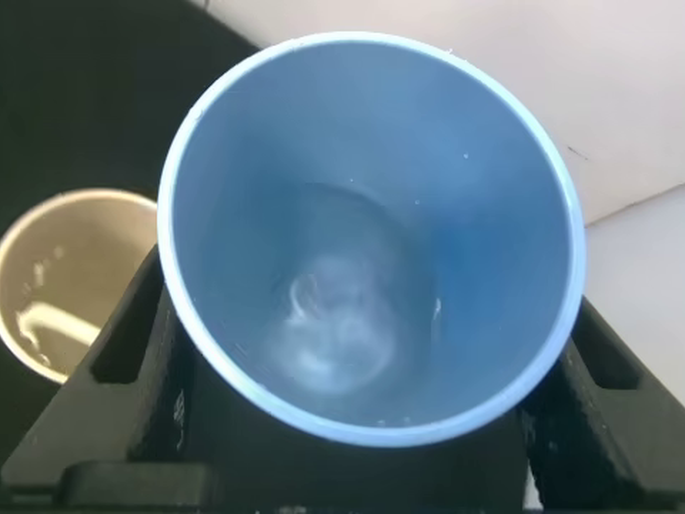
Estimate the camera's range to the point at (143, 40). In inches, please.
13.1 inches.

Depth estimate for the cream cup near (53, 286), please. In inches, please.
I'd estimate 7.6 inches.

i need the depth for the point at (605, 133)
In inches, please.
The point at (605, 133) sits about 14.7 inches away.

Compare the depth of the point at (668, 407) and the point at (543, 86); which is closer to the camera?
Going with the point at (668, 407).

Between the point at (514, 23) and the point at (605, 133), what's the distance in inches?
I'd say 4.5 inches.

